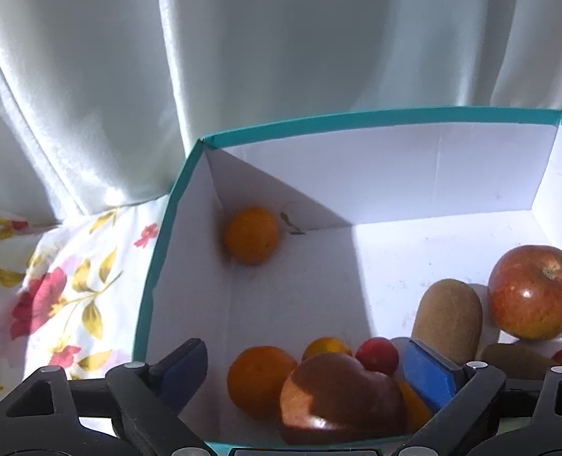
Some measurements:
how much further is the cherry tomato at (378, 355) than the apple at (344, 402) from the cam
4.6 centimeters
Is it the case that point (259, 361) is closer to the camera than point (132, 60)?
yes
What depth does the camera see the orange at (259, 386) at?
20.5 centimeters
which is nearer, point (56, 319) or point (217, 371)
point (217, 371)
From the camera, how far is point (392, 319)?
25.5 centimeters
